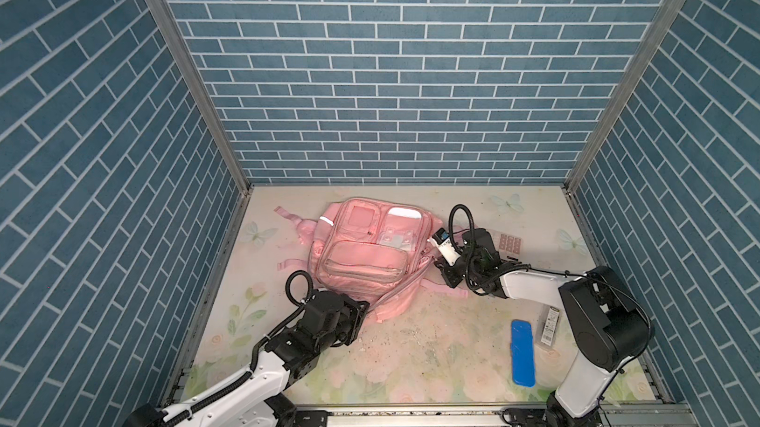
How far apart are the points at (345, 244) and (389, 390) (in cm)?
40.5
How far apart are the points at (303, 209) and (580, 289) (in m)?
0.872
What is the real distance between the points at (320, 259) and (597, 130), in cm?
94.7
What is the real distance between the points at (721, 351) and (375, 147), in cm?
99.8
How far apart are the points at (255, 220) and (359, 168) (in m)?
0.389
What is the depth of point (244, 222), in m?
1.136
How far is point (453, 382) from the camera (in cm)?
82.0
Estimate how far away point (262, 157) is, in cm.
117.6
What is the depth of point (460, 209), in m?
0.774
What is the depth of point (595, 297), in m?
0.551
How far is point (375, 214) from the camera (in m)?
1.099
